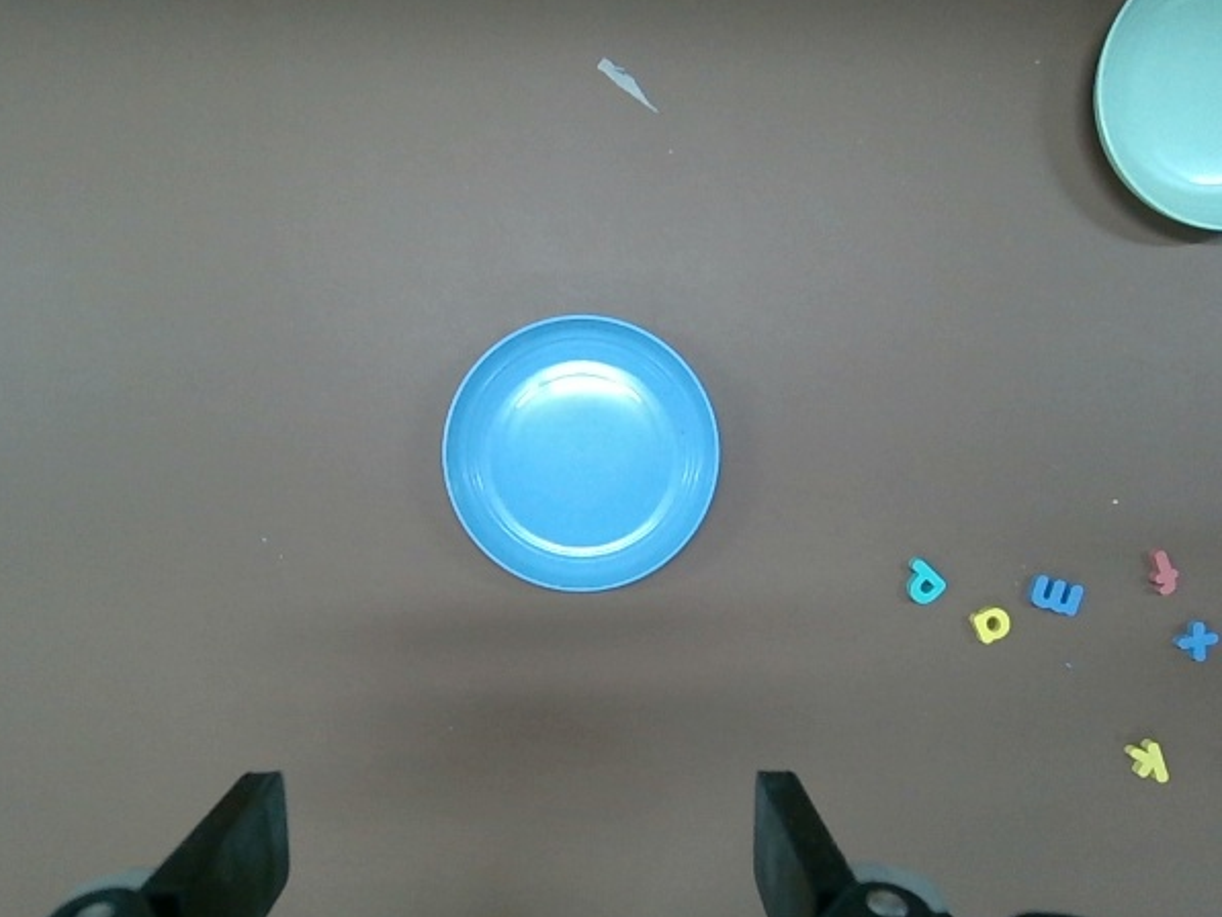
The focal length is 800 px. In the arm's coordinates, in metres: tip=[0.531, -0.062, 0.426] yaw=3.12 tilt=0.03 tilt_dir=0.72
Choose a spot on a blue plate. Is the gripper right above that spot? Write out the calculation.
Blue plate: at (582, 424)
Going straight down, the gripper lands at: (574, 510)
Error right in the picture ~ 0.007 m
Error up in the picture ~ 0.063 m
Picture right, in the arm's axes = (cos(yaw), sin(yaw)) = (cos(3.12), sin(3.12)) = (-1.000, 0.022)
Picture up, in the arm's axes = (-sin(yaw), cos(yaw)) = (-0.022, -1.000)
Move = error right * picture right + error up * picture up = 0.007 * (-1.000, 0.022) + 0.063 * (-0.022, -1.000) = (-0.008, -0.063) m
Target = tip + move = (0.531, -0.062) + (-0.008, -0.063) = (0.523, -0.125) m
Distance to move = sqrt((-0.008)**2 + (-0.063)**2) = 0.064 m
Lined up (within 0.02 m)? 0.064 >= 0.02, so no
